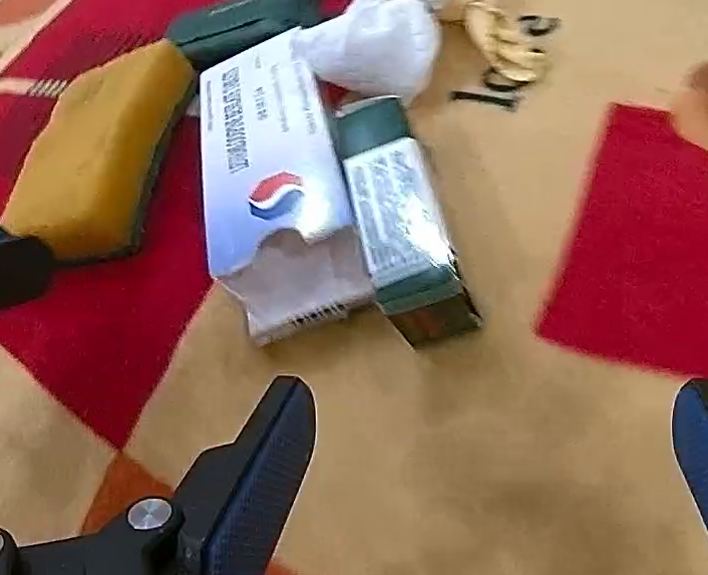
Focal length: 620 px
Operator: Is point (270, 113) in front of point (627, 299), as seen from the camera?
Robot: No
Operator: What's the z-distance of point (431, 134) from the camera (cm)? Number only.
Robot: 20.4
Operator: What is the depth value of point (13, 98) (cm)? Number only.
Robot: 34.5
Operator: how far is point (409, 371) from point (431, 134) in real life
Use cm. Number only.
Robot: 8.5
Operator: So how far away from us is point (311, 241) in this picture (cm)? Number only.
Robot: 17.2
